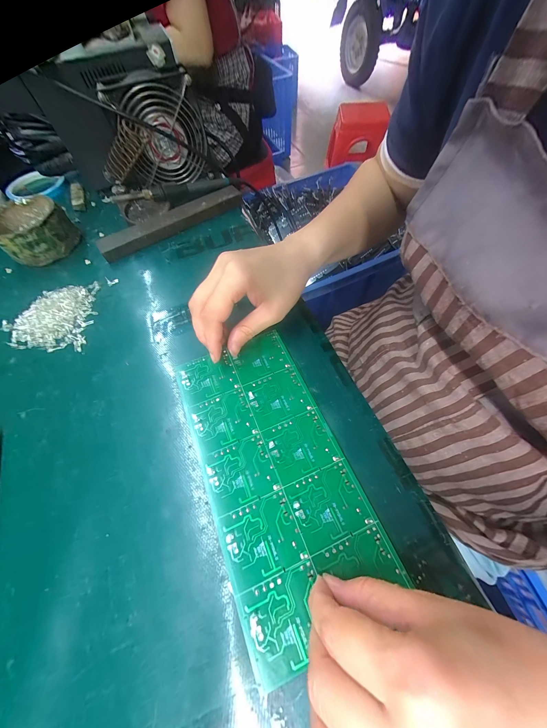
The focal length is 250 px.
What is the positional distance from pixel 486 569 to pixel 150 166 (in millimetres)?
669

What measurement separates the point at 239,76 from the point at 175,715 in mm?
1194

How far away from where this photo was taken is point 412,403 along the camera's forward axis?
0.258 m

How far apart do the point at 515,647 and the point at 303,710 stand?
12.5cm

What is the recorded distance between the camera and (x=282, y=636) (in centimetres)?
15.0

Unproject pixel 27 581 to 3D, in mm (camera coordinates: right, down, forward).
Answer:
(-172, 152, 173)

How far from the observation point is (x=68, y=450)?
0.215 m

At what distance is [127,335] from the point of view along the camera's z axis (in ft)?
0.898

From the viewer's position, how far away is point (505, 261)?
0.481 feet

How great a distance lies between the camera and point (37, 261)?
0.318 meters

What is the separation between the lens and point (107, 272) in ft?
1.036

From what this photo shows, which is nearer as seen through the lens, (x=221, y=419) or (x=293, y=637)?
(x=293, y=637)

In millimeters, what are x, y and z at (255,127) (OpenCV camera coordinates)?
(-63, -806, 843)

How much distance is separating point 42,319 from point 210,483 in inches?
10.38

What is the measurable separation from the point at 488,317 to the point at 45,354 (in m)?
0.392

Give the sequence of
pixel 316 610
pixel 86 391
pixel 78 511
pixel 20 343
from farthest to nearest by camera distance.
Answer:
1. pixel 20 343
2. pixel 86 391
3. pixel 78 511
4. pixel 316 610

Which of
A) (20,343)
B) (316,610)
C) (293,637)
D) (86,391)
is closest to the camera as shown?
(316,610)

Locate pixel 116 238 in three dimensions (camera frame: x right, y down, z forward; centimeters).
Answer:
(-20.4, -16.2, 32.1)

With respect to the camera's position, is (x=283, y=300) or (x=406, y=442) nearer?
(x=283, y=300)

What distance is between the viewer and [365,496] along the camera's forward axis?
0.601 ft

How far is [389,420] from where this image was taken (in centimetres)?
27.2

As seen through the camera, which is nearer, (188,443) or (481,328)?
(481,328)

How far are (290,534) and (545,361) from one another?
196 mm
